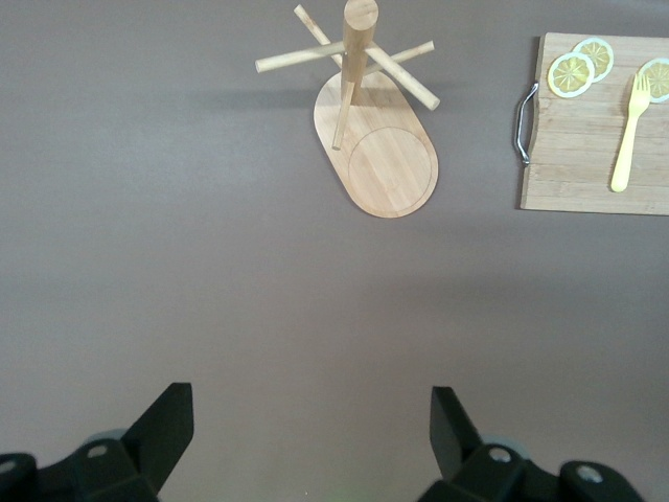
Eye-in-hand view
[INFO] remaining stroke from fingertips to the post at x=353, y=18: 14.1 cm
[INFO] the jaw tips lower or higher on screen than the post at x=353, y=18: lower
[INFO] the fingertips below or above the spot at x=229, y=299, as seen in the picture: below
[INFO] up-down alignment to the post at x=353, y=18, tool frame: up: 21.9 cm
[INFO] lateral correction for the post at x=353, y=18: right
